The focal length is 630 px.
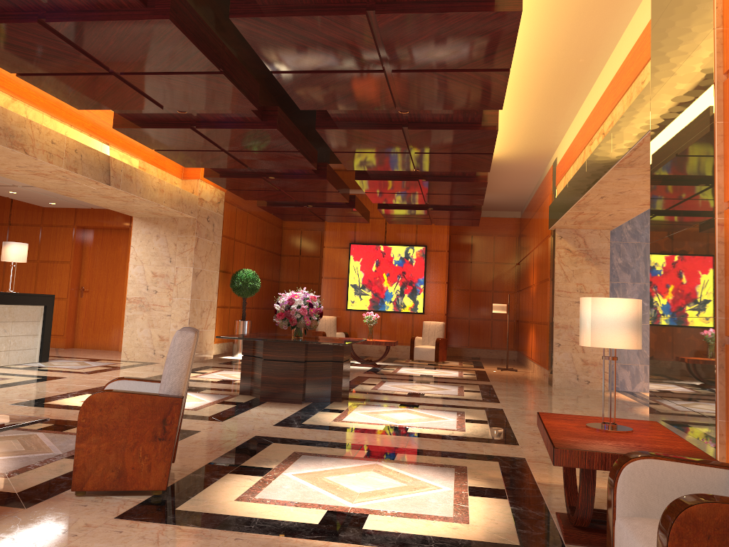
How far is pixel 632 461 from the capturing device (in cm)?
257

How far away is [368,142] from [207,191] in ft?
17.9

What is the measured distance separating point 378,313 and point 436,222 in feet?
9.54

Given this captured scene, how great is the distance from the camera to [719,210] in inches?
150

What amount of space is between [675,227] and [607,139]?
98.9 inches

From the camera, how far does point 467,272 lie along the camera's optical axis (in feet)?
59.1

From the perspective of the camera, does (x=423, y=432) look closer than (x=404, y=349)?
Yes

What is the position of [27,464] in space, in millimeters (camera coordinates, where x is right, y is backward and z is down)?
(-2246, -4204, 1442)

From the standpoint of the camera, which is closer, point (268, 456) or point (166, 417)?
point (166, 417)

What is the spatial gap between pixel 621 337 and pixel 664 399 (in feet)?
5.00

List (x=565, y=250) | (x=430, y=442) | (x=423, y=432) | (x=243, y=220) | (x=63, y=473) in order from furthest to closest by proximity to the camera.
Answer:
(x=243, y=220) → (x=565, y=250) → (x=423, y=432) → (x=430, y=442) → (x=63, y=473)

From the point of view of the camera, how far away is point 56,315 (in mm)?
13706

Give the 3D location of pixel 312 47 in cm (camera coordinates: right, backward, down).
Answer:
(-43, -523, -167)

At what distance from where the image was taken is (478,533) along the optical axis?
3.30 metres

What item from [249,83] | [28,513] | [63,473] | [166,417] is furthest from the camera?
[249,83]

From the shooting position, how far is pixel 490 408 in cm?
788

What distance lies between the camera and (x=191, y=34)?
5.23 m

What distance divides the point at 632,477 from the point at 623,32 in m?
5.44

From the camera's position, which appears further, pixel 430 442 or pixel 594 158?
pixel 594 158

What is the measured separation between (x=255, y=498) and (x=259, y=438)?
5.63 feet

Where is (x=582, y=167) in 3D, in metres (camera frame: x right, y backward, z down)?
(2.83, -8.17, -1.05)

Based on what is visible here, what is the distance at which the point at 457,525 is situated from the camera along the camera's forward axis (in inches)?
135

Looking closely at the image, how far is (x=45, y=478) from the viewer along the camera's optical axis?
3916 mm
